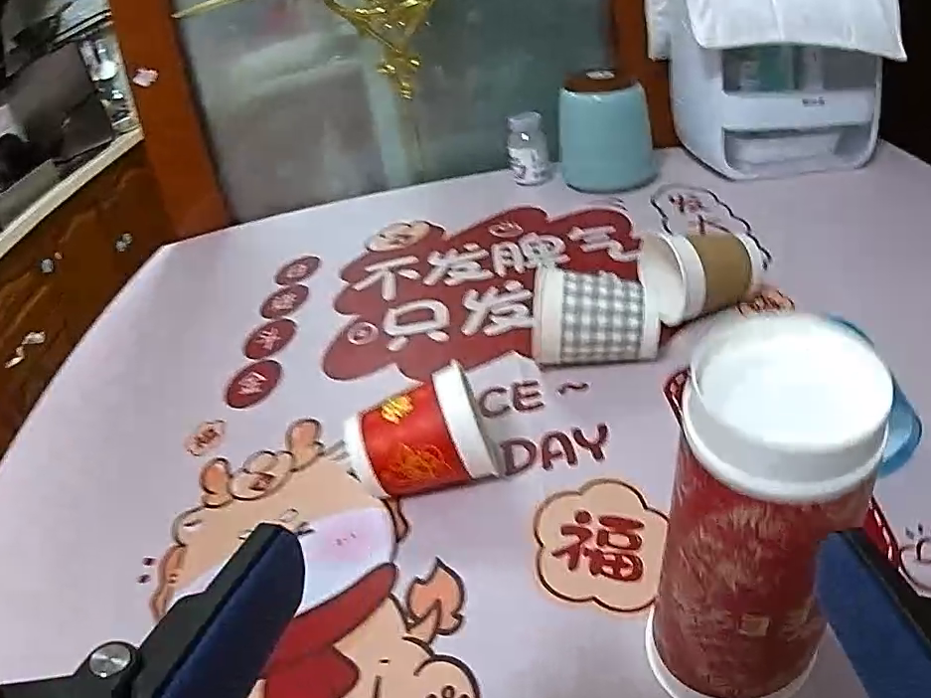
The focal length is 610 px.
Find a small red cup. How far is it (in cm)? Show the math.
Position in the image: (423, 445)
Edges: (398, 393), (441, 489)
Size in the image = √((441 − 398)² + (489 − 393)²) = 105 px
Physical size ≈ 6.2 cm
Distance = focal length × physical size / size in the image = 610 × 6.2 / 105 = 36.0 cm
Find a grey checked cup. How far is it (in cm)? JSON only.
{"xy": [592, 316], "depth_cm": 42.0}
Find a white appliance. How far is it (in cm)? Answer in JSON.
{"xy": [786, 102], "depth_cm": 64.3}
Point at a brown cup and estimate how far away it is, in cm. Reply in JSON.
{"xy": [706, 276], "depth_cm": 45.4}
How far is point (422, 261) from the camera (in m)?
0.623
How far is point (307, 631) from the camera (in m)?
0.295
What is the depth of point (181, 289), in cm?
65.9
